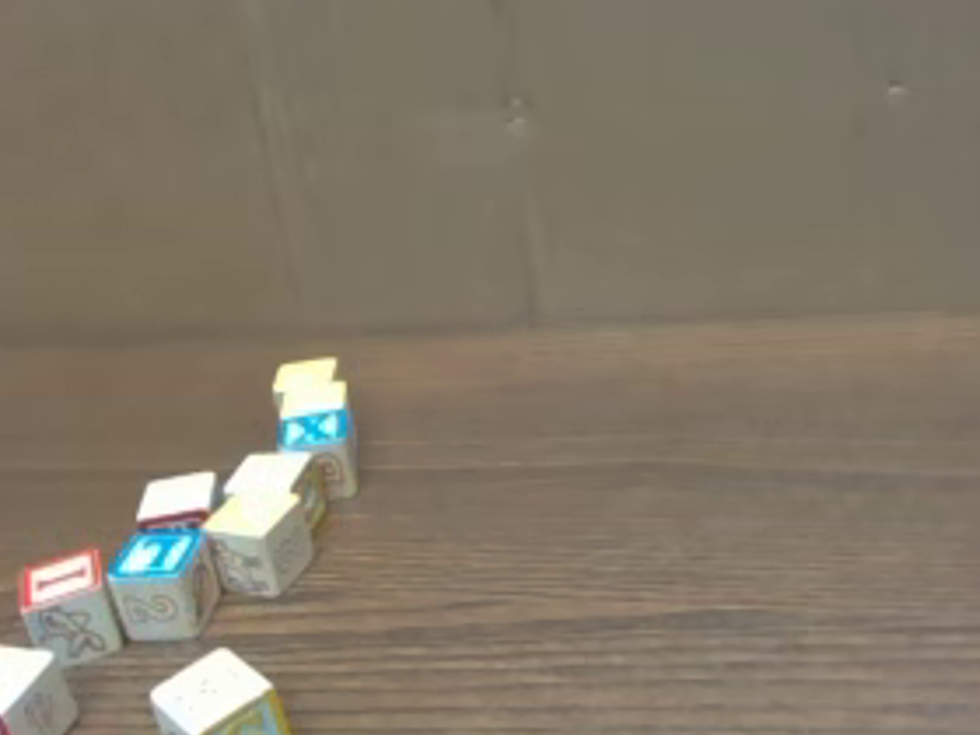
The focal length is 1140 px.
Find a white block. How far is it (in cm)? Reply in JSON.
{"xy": [71, 624], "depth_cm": 42.3}
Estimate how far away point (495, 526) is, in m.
0.47
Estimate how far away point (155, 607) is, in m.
0.43
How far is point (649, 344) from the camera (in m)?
0.61
